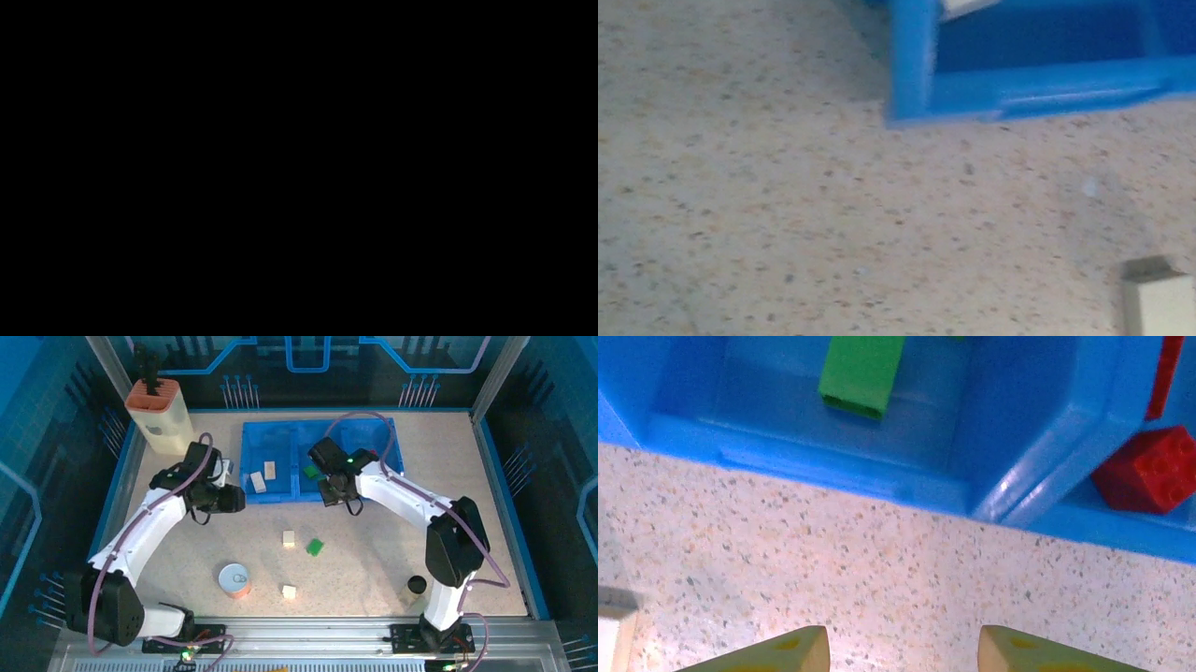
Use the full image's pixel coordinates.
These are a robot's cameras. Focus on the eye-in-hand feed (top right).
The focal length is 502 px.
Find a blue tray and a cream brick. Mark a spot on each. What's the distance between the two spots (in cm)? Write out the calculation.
Blue tray: pixel (1028, 90), depth ≈ 18.6 cm
Cream brick: pixel (1159, 316), depth ≈ 24.9 cm
Offset across the image ≈ 12.1 cm
Depth offset = 24.9 - 18.6 = 6.3 cm
Straight-line distance = sqrt(offset across the image^2 + depth offset^2) = sqrt(12.1^2 + 6.3^2) = 13.6 cm
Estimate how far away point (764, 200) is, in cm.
21.6
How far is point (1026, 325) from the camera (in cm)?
24.8
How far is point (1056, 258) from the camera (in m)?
0.250
